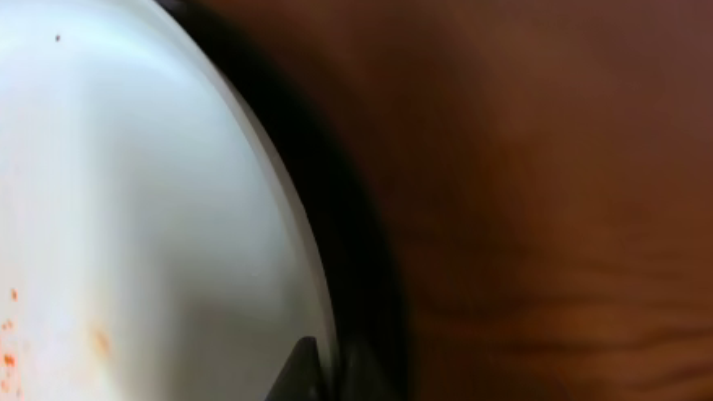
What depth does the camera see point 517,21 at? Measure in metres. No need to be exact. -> 0.32 m from the camera.
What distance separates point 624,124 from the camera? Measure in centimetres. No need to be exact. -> Maybe 34 cm.
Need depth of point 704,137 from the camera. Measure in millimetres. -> Looks like 360 mm.
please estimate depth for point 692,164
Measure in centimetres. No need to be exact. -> Maybe 35 cm.
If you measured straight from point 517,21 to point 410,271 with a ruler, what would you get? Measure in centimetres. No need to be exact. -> Estimated: 17 cm.
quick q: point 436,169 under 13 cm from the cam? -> Nope
